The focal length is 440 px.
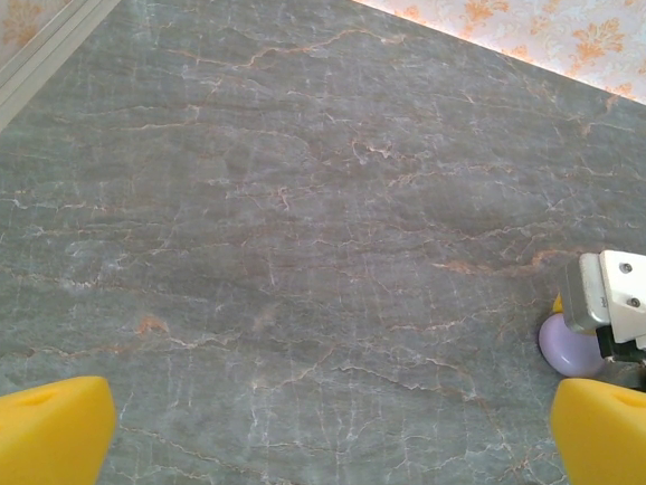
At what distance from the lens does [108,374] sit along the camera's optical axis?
10.80 inches

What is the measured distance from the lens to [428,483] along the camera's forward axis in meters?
0.279

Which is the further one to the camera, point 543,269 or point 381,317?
point 543,269

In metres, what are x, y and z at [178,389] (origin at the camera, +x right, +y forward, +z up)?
(-0.091, 0.278, -0.093)

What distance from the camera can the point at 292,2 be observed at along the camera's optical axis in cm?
49.0

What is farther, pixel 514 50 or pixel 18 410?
pixel 514 50

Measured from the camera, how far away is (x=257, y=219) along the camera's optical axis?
1.139 feet

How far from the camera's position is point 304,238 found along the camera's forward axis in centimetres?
34.7

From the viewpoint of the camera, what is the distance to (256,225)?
13.55 inches

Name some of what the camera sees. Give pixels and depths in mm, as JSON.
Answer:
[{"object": "lilac case", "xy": [564, 345], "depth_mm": 321}]

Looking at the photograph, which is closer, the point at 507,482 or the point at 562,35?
the point at 507,482

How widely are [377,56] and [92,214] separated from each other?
12.87 inches

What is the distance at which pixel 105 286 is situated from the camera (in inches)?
11.81

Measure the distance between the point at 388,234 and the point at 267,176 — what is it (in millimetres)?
112

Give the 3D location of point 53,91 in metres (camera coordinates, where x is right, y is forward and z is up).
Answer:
(-0.229, 0.369, 0.128)

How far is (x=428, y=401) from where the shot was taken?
0.996 ft

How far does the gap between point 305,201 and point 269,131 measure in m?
0.079

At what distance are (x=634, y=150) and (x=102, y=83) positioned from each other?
0.550 m
